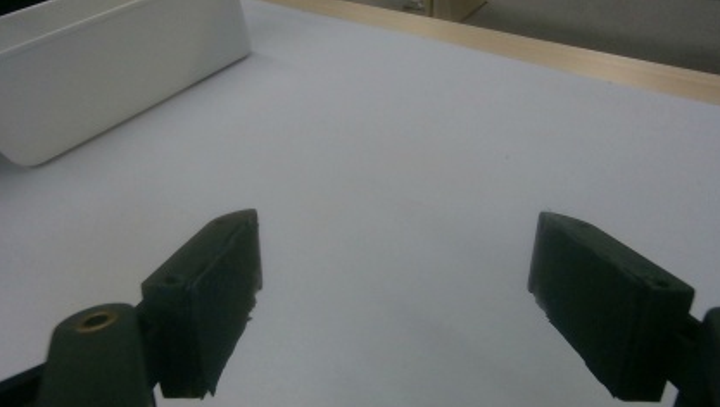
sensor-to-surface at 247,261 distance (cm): 9
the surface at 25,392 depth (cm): 6
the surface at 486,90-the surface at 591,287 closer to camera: surface at 591,287
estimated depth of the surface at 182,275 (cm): 7
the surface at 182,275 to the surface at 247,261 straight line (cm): 2
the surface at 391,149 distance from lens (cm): 31
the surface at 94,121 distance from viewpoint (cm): 35
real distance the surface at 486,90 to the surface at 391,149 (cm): 12
